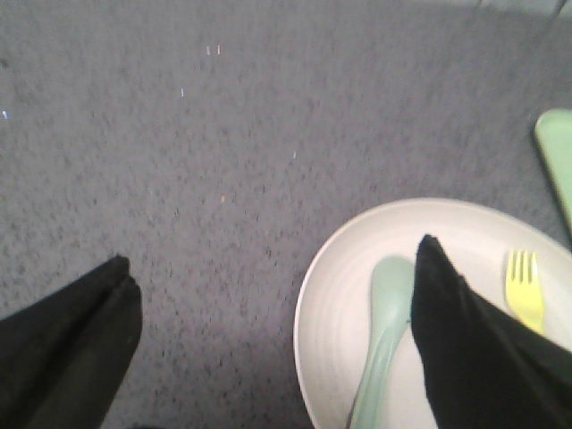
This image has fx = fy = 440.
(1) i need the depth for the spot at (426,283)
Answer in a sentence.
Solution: It's 108 millimetres away.
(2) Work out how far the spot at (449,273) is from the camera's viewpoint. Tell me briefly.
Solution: Estimated at 98 millimetres.
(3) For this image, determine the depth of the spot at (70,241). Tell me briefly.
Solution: 326 millimetres.
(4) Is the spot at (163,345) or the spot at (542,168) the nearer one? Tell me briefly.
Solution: The spot at (163,345), it seems.
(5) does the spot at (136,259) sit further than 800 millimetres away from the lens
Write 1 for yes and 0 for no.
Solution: 0
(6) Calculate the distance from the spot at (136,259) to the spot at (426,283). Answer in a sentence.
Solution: That's roughly 260 millimetres.
